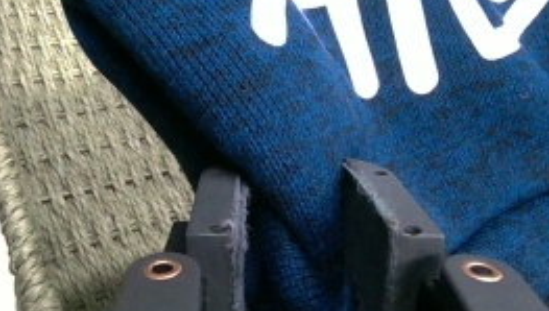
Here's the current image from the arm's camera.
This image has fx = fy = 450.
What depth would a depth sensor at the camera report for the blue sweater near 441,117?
5.9 inches.
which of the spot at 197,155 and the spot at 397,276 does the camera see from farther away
The spot at 197,155.
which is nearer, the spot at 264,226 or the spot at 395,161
The spot at 264,226.
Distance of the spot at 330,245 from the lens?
3.8 inches.
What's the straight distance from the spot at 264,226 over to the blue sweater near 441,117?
3.2 inches.
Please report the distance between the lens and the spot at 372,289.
3.2 inches.
